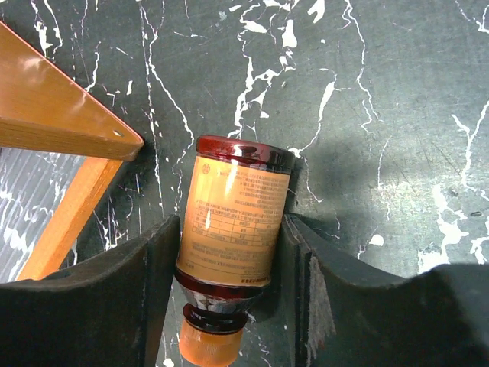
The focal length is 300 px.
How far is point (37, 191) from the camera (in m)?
0.20
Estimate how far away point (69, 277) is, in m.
0.07
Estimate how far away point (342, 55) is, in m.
0.15
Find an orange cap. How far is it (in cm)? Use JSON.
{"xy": [204, 349], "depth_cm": 12.6}
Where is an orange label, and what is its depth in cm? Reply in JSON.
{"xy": [237, 202], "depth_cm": 11.7}
